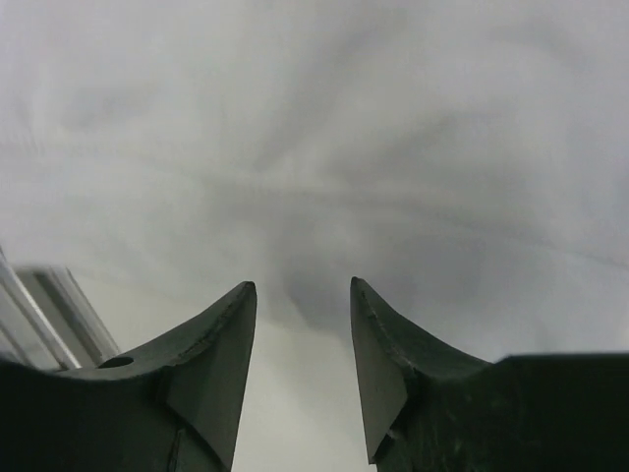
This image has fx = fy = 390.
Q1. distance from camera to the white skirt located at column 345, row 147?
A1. roughly 15.0 cm

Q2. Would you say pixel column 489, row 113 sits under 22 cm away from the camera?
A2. yes

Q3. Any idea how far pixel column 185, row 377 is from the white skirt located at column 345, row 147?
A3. roughly 10.7 cm

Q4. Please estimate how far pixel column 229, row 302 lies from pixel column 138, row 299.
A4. roughly 11.9 cm

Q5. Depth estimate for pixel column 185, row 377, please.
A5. roughly 6.6 cm

